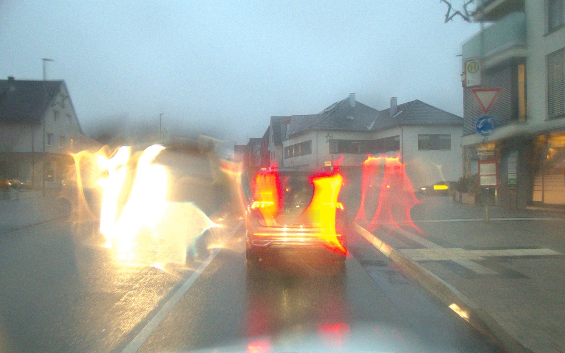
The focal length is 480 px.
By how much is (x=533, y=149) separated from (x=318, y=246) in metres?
15.9

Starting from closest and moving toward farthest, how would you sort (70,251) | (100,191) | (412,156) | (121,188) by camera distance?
(70,251) < (121,188) < (100,191) < (412,156)

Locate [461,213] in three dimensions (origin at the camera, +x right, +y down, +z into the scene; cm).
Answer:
(598, 131, 1629)

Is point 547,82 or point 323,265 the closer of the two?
point 323,265

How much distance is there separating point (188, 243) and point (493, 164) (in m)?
17.6

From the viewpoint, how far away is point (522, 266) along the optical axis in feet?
23.0

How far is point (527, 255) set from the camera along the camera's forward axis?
8082mm

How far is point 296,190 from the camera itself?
779 cm

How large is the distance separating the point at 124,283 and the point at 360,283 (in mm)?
3318

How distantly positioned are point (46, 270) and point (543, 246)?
8.42m

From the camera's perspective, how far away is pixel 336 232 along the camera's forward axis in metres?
7.72

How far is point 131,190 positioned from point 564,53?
875 inches

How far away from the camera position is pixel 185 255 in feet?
29.9

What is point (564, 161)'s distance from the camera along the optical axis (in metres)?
17.9

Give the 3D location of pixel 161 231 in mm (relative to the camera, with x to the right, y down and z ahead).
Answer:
(-3190, 1418, 12096)

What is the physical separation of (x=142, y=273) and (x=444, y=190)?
39.2 metres

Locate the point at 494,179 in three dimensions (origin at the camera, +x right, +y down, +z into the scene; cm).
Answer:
(981, 29, 2244)

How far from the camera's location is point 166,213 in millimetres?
17684

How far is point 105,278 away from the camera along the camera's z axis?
682 cm

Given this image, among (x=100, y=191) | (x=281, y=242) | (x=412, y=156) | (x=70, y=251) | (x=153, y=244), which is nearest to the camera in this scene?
(x=281, y=242)

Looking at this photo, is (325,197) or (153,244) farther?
(153,244)

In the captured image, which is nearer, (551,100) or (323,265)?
(323,265)

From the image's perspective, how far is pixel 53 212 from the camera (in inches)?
658
